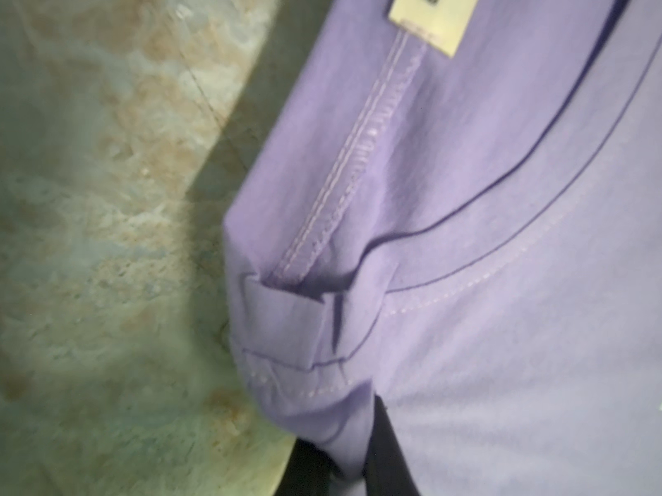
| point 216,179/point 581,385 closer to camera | point 216,179 |
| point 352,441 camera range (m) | 0.068 |
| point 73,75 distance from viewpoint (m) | 0.072 |
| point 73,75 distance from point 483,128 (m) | 0.105 |
